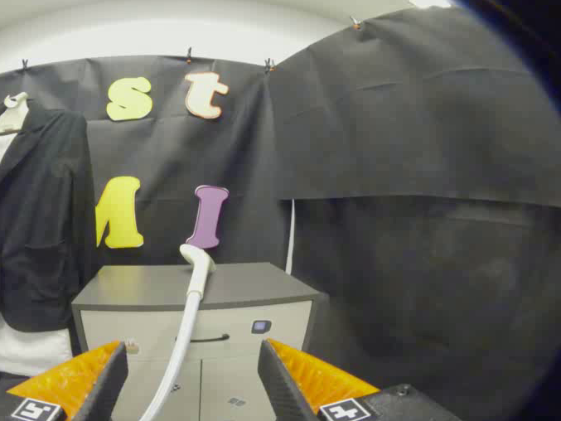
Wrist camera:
Give me the range from the camera to the jacket seen at 26,221.
Answer:
About 0.384 m.
Where along the depth axis is the cabinet seen at 147,290, counting from the camera?
Answer:
Close to 0.499 m.
I want to know how far point 288,266 is from the camera.
Answer:
Roughly 1.161 m from the viewpoint.
Compute the norm of the vector from the jacket seen at 26,221 to the cabinet seen at 147,290.
Answer:
approx 0.342 m
Could you tell me how far apart point 83,100 and point 273,133 really are?
Answer:
Around 0.843 m.
I'm trying to figure out how much farther back point 273,133 is than point 128,182. Any idea?
Answer:
About 0.223 m further away.
